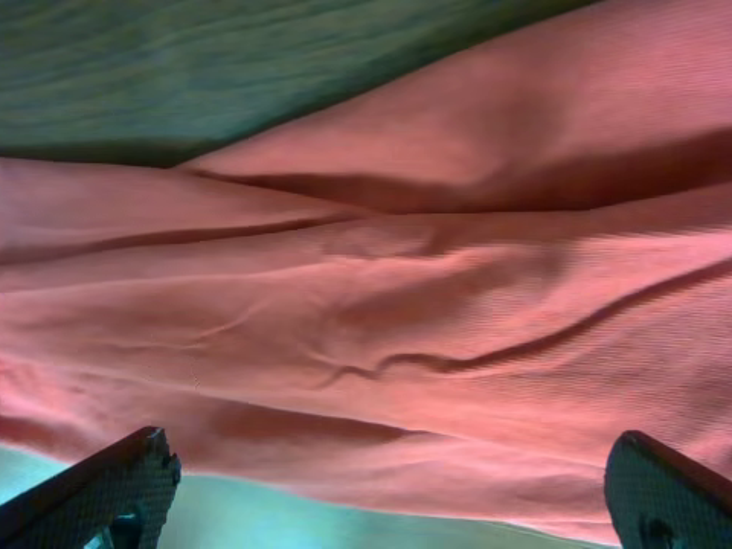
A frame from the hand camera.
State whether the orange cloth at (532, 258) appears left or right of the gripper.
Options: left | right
right
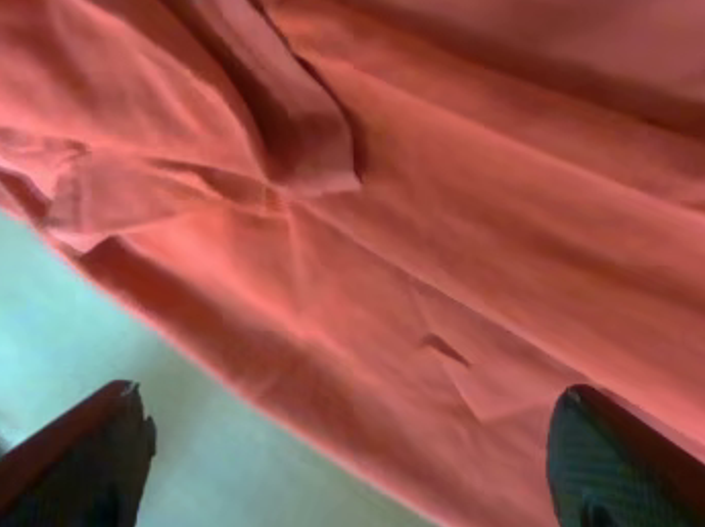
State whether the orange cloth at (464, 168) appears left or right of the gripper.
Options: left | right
right
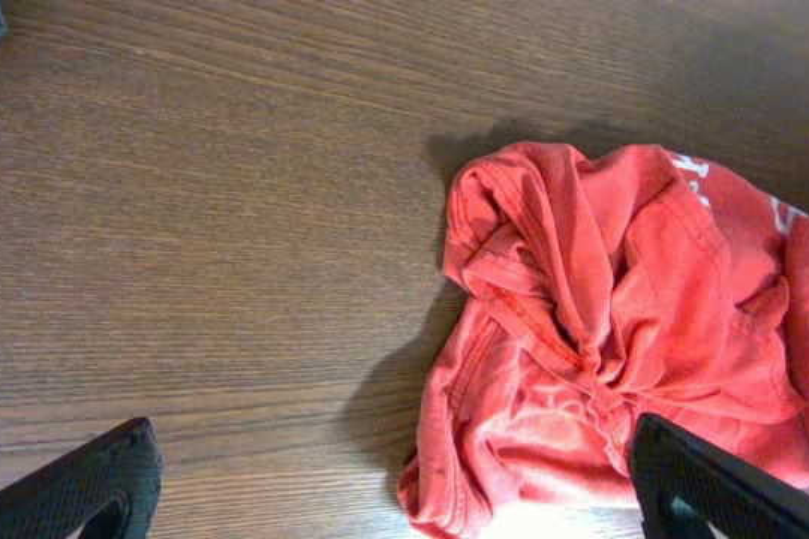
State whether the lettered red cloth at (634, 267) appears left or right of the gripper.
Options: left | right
right
